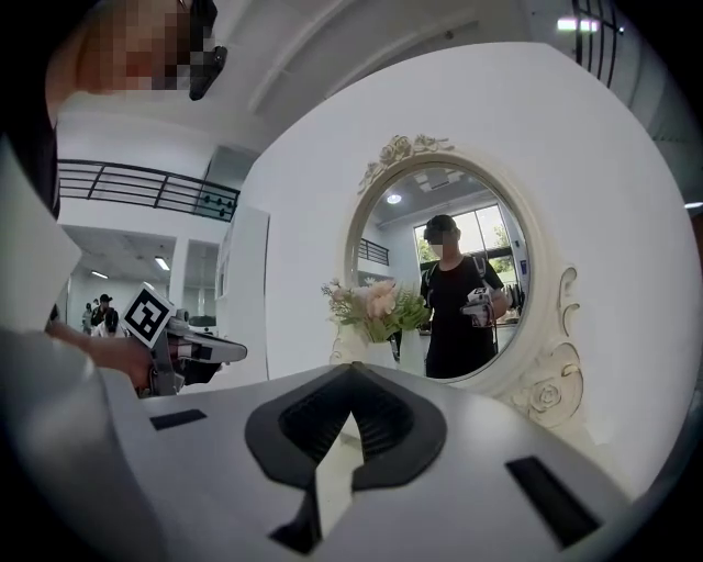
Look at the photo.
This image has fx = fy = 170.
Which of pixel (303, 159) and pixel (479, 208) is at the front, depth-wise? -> Pixel (479, 208).
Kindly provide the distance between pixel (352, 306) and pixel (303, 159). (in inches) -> 41.2 inches.
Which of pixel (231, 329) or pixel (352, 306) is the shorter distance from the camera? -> Pixel (352, 306).
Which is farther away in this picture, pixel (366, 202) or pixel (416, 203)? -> Pixel (366, 202).
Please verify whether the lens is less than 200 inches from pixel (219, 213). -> Yes.
